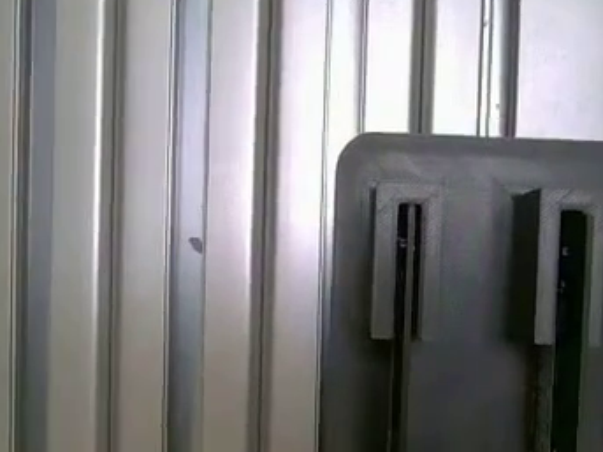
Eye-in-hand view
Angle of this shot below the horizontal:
85 deg
